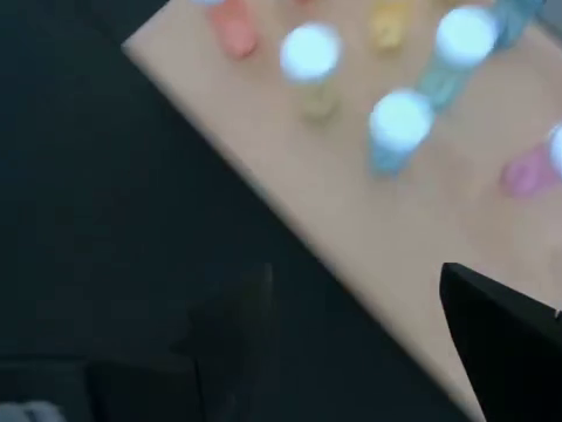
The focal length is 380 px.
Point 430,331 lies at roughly 20.8 centimeters from the camera.
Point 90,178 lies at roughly 30.6 centimeters from the camera.
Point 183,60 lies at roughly 25.4 centimeters from the camera.
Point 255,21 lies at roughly 24.9 centimeters from the camera.
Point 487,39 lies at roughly 16.1 centimeters from the camera.
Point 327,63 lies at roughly 17.3 centimeters from the camera.
